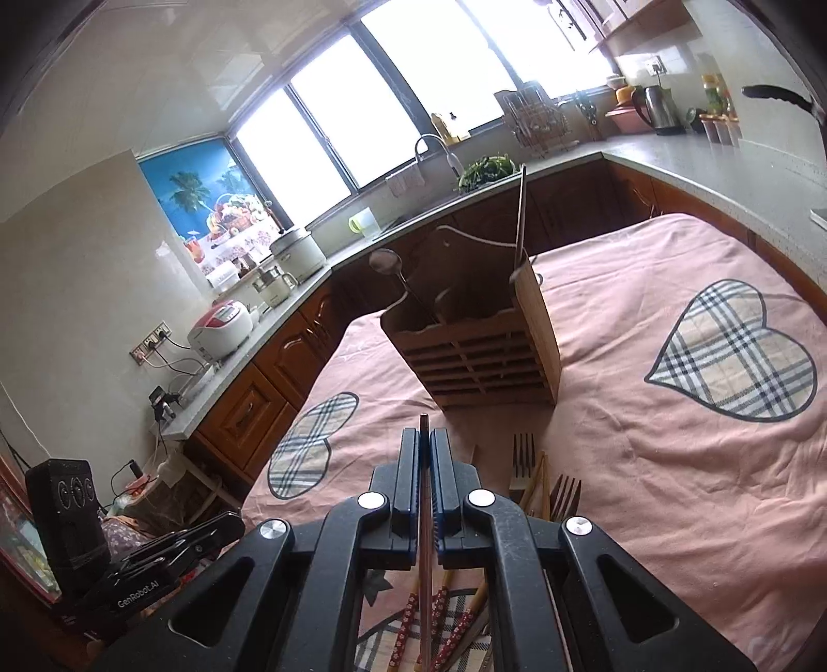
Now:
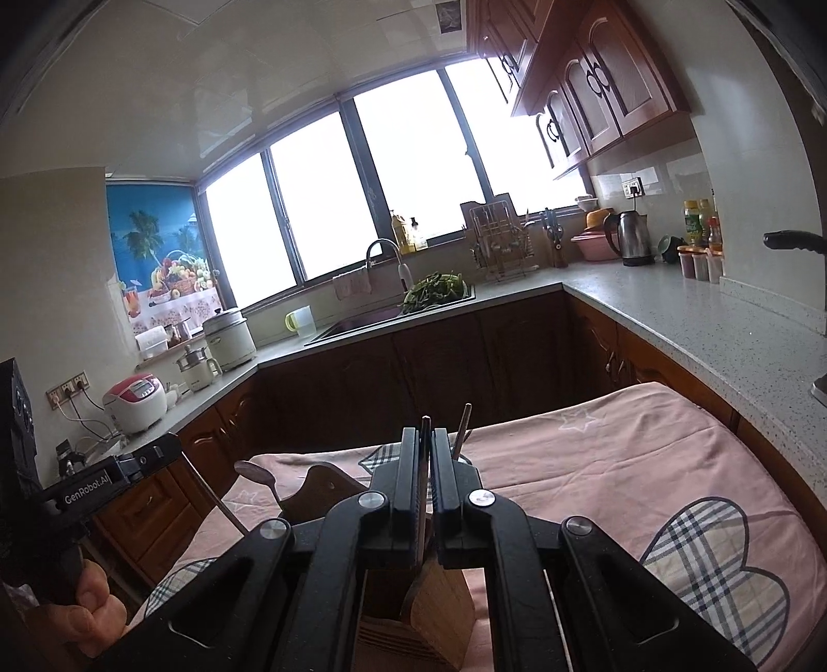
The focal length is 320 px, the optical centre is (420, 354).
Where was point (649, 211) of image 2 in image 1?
[673, 86]
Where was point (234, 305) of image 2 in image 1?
[294, 226]
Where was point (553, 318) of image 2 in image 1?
[599, 184]
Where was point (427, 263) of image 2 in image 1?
[473, 150]
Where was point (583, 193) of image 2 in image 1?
[610, 73]
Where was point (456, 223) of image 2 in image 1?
[494, 112]
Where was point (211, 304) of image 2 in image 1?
[270, 232]
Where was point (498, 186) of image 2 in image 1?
[524, 75]
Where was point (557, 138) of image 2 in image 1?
[571, 25]
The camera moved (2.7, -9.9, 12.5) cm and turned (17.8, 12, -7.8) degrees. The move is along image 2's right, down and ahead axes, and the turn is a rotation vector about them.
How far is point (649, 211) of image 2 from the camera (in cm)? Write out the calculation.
Same point in image 1: (673, 86)
Lens distortion: too large to triangulate
Estimated depth: about 102.5 cm
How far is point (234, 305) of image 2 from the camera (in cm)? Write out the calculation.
Same point in image 1: (294, 226)
Lens distortion: too large to triangulate
Estimated depth: about 214.3 cm
